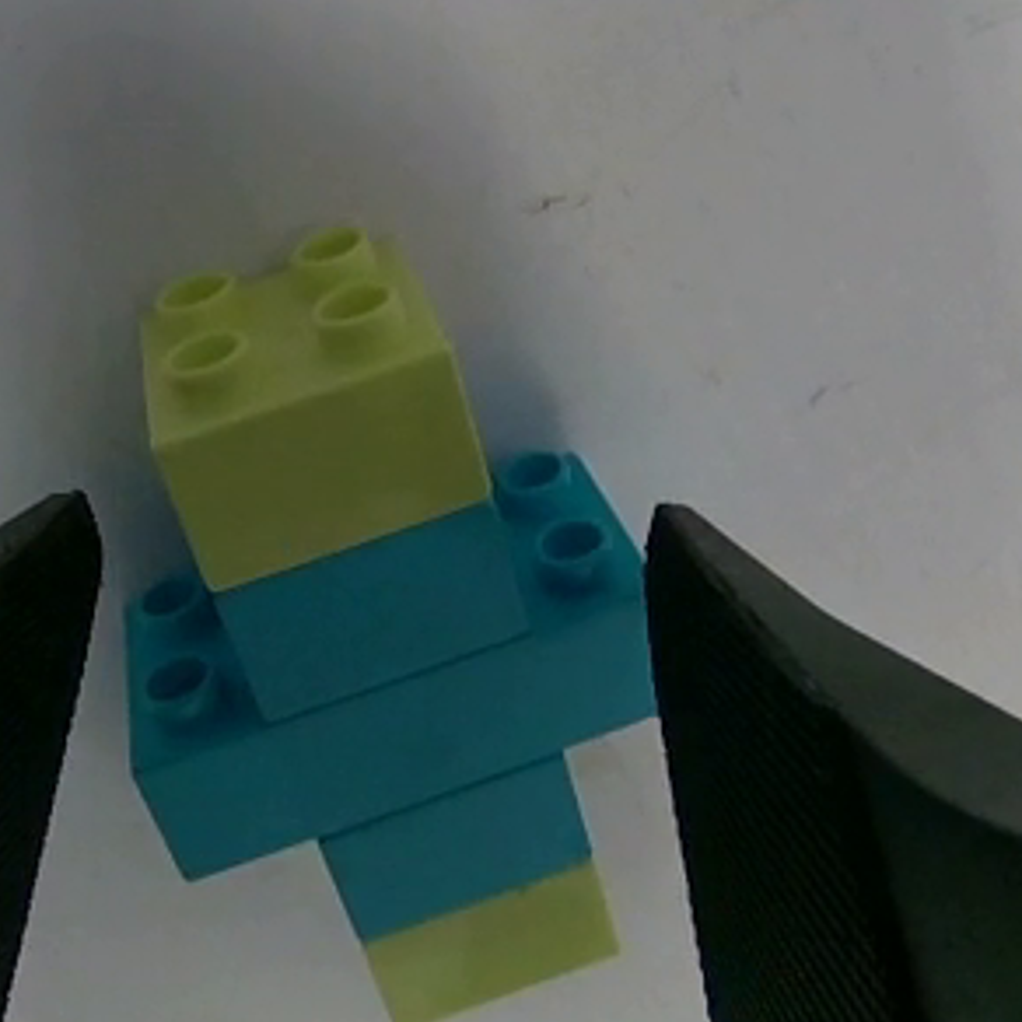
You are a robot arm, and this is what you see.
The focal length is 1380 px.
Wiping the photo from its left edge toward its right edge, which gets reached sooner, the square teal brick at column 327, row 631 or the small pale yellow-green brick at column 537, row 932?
The square teal brick
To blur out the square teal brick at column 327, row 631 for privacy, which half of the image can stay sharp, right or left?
Right
